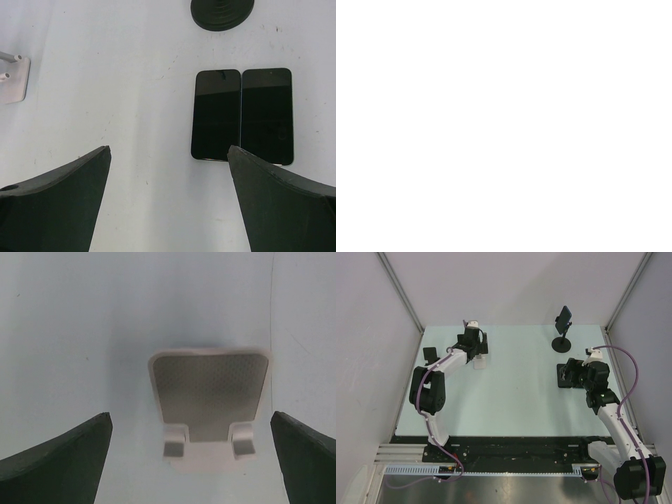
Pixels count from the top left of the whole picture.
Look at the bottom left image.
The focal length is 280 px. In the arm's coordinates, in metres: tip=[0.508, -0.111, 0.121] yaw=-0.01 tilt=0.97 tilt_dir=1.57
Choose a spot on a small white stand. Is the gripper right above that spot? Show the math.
Small white stand: at (209, 395)
Spot straight below the gripper: (191, 411)
Error right in the image ≈ 0.011 m
Error up in the image ≈ 0.009 m
Image right, in the arm's axes = (cos(yaw), sin(yaw)) = (cos(-0.01), sin(-0.01)) = (1.000, -0.010)
Image up, in the arm's axes = (-sin(yaw), cos(yaw)) = (0.010, 1.000)
Move = error right * image right + error up * image up = 0.011 * (1.000, -0.010) + 0.009 * (0.010, 1.000) = (0.011, 0.009) m
New position = tip + move = (0.508, -0.111) + (0.011, 0.009) = (0.519, -0.102) m
Length of the move = sqrt(0.011^2 + 0.009^2) = 0.014 m
Lined up (within 0.02 m)? 0.014 < 0.02, so yes
